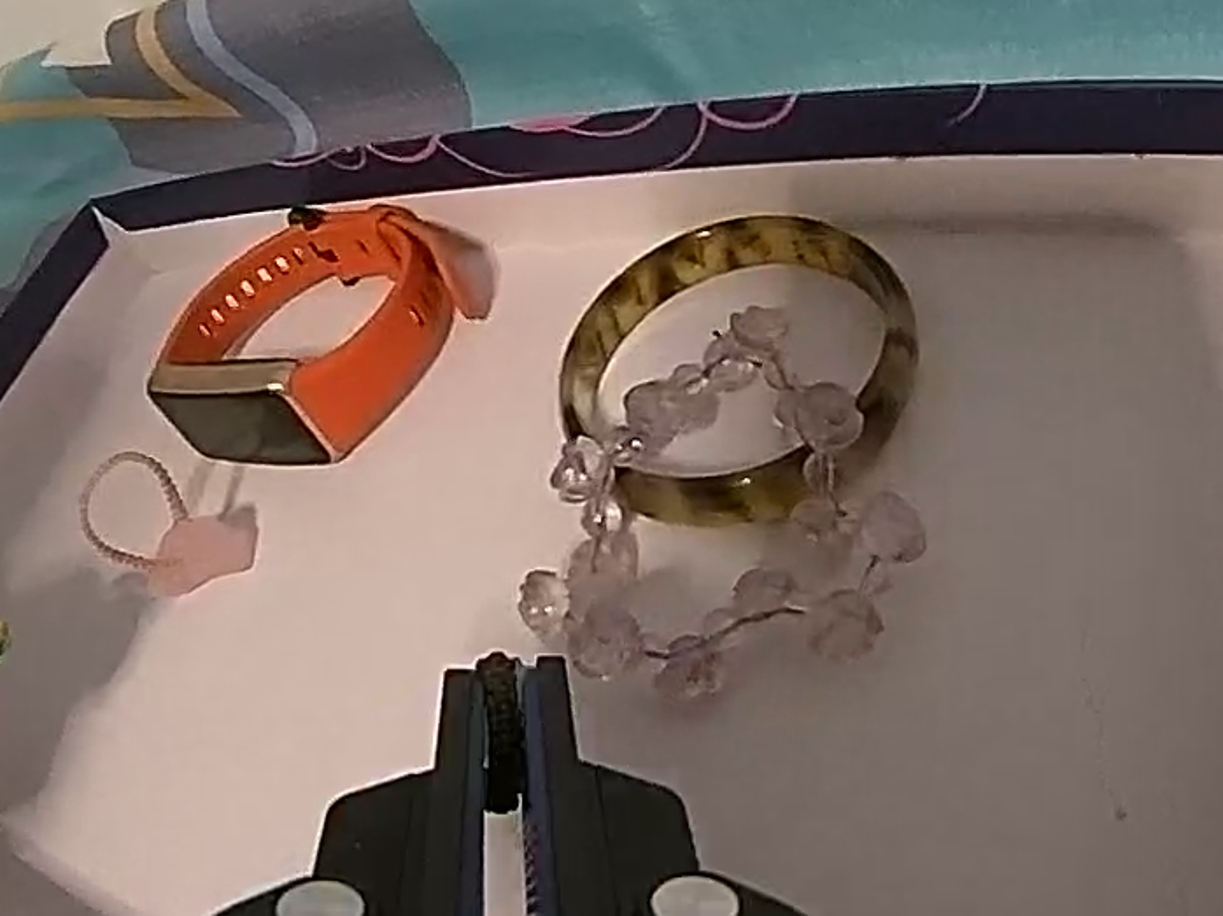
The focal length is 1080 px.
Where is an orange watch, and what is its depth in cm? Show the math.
Position in the image: (237, 405)
Edge pixels: (199, 451), (421, 219)
Size in the image = √((421 - 199)² + (451 - 219)²) = 321 px
Actual size ≈ 6.7 cm
Distance from the camera = focal length · actual size / size in the image = 1080 · 6.7 / 321 = 22.5 cm
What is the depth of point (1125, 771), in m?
0.112
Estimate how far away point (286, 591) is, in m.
0.199
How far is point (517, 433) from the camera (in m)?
0.195
